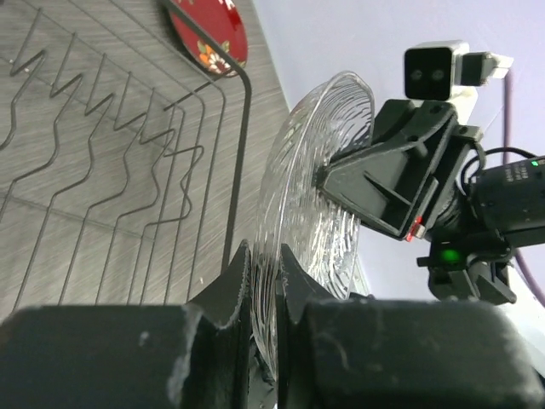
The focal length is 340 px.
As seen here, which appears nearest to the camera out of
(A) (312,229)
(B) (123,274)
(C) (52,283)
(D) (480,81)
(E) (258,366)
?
(A) (312,229)

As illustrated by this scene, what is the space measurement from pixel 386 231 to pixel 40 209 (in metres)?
0.290

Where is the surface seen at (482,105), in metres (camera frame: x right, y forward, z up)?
(0.352, 0.557, 0.170)

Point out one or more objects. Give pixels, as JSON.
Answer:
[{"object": "plate", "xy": [294, 179]}]

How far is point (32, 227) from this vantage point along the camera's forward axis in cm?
28.5

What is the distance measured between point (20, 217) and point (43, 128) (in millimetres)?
85

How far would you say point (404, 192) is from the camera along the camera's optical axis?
9.02 inches

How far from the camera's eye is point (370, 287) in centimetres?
82.4

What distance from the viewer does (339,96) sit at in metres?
0.180

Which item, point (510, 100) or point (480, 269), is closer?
point (480, 269)

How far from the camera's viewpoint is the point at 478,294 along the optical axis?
1.011 ft

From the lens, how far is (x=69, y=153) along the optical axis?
0.318 m

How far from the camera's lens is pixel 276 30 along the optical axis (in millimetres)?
692

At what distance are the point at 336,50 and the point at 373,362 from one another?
0.704 m

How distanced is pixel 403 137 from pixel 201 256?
11.70 inches

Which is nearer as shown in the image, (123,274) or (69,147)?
(69,147)

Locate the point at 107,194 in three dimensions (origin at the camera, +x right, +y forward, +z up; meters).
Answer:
(-0.171, 0.343, 0.012)

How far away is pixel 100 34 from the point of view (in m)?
0.360
